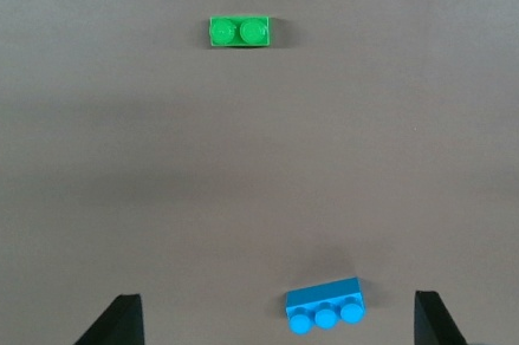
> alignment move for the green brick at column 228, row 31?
Correction is 7.4 cm left and 13.5 cm up.
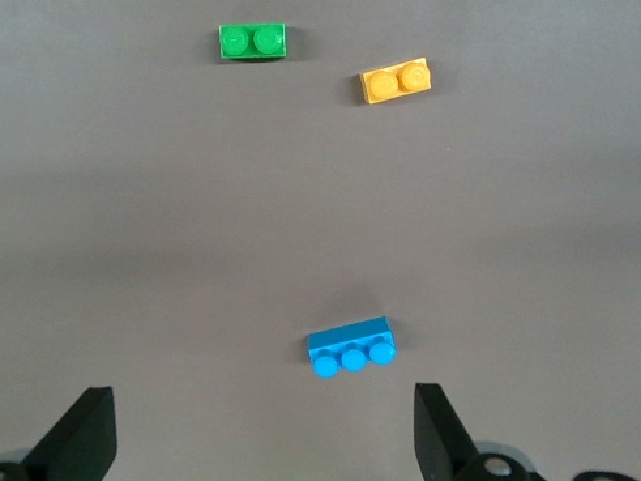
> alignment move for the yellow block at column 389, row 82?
Correction is 9.7 cm right and 14.8 cm up.
